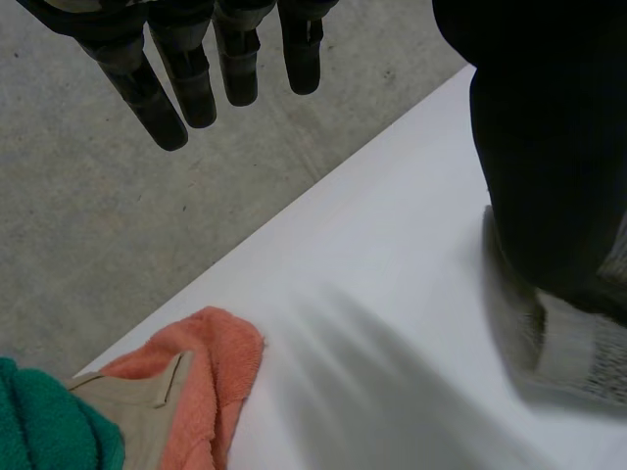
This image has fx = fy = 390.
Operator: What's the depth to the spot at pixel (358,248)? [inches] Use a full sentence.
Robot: Relative to the camera, the spot at pixel (358,248) sits at a depth of 16.4in.
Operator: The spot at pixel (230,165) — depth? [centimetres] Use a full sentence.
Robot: Along the camera's viewing axis, the spot at pixel (230,165) is 60.8cm out.
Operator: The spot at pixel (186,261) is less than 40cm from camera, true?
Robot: no
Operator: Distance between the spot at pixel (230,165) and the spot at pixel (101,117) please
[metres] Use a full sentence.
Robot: The straight-line distance between the spot at pixel (230,165) and the spot at pixel (101,117) is 0.188m.
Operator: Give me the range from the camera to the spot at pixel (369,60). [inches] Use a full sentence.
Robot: Measured from the camera, the spot at pixel (369,60) is 26.0in away.
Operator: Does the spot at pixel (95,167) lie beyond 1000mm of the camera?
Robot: no
